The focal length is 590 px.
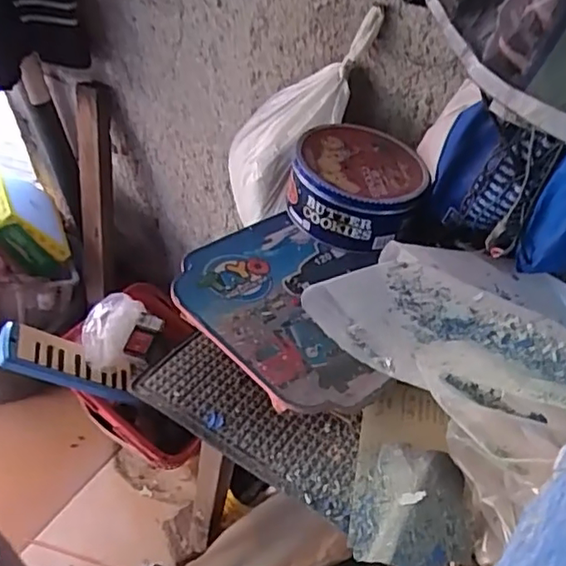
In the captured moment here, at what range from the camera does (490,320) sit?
21.93 inches

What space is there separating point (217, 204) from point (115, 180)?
335 mm

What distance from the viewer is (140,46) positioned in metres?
1.201

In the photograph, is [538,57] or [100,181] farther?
[100,181]

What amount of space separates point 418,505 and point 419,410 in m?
0.152

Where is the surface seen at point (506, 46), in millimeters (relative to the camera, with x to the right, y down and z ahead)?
(220, -231, 593)

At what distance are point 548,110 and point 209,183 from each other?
2.788ft

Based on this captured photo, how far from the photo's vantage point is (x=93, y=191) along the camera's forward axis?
5.344 ft

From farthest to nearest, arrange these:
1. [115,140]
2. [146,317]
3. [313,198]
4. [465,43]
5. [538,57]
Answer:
[115,140] → [146,317] → [313,198] → [465,43] → [538,57]

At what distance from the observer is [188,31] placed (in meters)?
1.144

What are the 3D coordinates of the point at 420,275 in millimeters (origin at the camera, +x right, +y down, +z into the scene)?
(146, -8, 627)

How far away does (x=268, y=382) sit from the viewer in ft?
2.113

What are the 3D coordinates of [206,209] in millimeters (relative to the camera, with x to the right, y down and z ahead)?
(-171, -165, 1407)

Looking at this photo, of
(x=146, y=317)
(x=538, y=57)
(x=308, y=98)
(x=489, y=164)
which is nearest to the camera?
(x=538, y=57)

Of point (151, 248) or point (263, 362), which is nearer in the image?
point (263, 362)

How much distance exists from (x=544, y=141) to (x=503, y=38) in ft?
0.451

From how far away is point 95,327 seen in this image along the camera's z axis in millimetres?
1247

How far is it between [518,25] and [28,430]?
1.472 m

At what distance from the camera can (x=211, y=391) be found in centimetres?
76.4

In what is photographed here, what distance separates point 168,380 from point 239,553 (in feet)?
1.357

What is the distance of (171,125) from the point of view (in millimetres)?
1288

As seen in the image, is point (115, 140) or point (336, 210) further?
point (115, 140)

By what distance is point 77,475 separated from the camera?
58.91 inches
